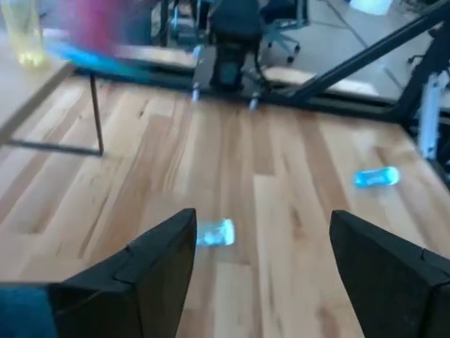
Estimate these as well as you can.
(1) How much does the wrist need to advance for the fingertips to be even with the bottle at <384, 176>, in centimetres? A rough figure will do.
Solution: About 32 centimetres.
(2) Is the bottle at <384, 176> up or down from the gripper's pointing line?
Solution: Down.
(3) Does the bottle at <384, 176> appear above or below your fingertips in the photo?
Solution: Above.
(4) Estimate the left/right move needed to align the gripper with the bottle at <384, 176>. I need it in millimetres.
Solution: 200 millimetres to the right.
